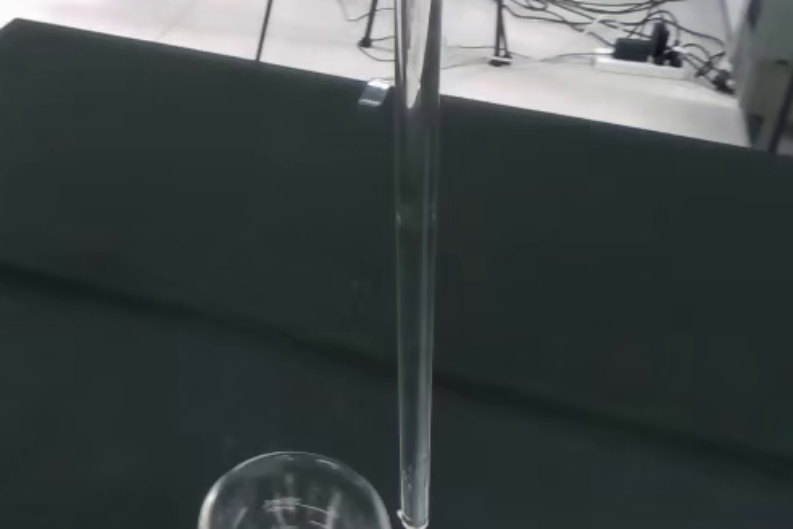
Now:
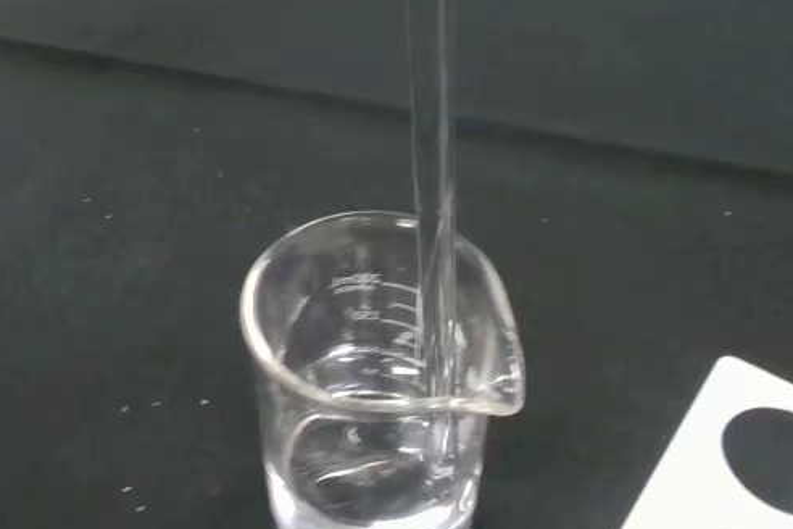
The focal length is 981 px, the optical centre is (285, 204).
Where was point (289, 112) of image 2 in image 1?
[231, 338]
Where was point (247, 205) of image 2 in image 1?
[193, 420]
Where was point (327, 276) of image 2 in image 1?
[261, 497]
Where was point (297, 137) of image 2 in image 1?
[236, 361]
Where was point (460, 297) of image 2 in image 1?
[359, 520]
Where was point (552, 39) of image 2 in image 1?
[444, 287]
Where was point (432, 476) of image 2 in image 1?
out of view
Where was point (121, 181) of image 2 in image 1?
[89, 394]
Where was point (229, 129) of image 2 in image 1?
[181, 351]
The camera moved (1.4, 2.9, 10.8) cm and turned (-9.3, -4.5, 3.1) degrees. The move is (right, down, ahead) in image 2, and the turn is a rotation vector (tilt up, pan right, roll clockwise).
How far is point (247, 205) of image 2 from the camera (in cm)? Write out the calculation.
Match in image 1: (193, 420)
Lens distortion: small
Corrected for the turn = (193, 420) rotated by (9.3, 4.5, -3.1) degrees = (279, 259)
Shift in y = 259 − 205 = 54 px
Pixels from centre = 259 − 204 = 55 px
Depth = (focal length × move down − pixels from centre × move ahead) ÷ shift = (981 × 2.9 − 55 × 10.8) ÷ 54 = (2844.9 − 594) ÷ 54 = 2250.9 ÷ 54 = 41.7 cm
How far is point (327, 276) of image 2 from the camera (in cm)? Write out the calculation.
Match in image 1: (261, 497)
Lens distortion: small
Corrected for the turn = (261, 497) rotated by (9.3, 4.5, -3.1) degrees = (349, 329)
Shift in y = 329 − 276 = 53 px
Pixels from centre = 329 − 204 = 125 px
Depth = (focal length × move down − pixels from centre × move ahead) ÷ shift = (981 × 2.9 − 125 × 10.8) ÷ 53 = (2844.9 − 1350) ÷ 53 = 1494.9 ÷ 53 = 28.2 cm
